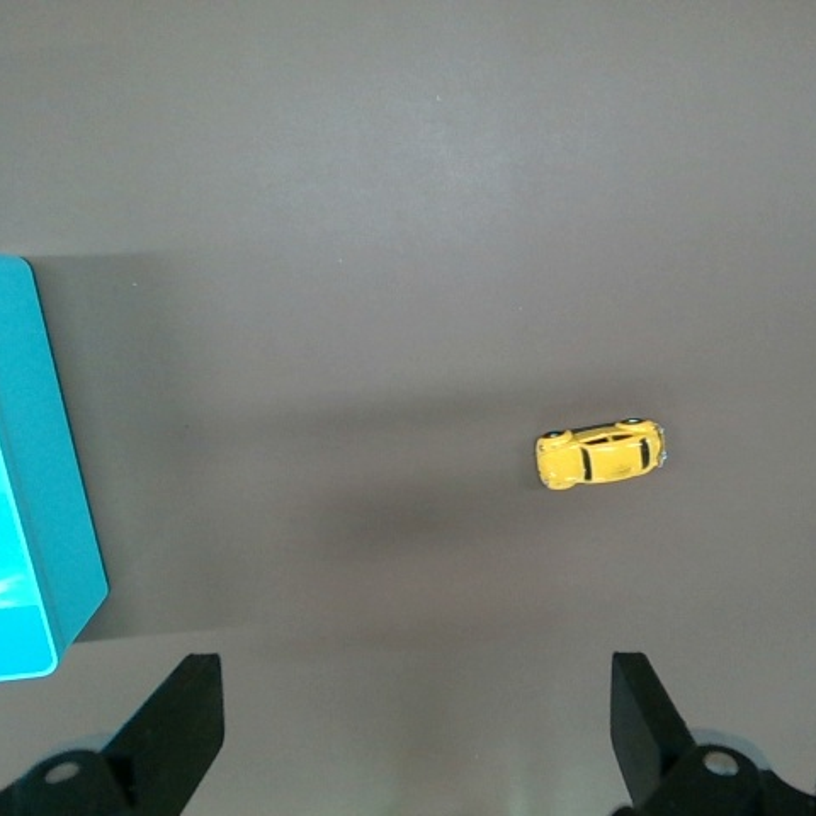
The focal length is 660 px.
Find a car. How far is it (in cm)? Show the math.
Pixel: (600, 453)
Edges: (536, 465), (663, 443)
Apparent size = √((663 − 536)² + (465 − 443)²) = 129 px
Actual size ≈ 10.7 cm
Distance from the camera = focal length × actual size ÷ apparent size = 660 × 10.7 ÷ 129 = 54.7 cm
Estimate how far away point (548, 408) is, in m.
0.564
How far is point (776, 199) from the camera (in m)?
0.527
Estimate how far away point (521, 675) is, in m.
0.623
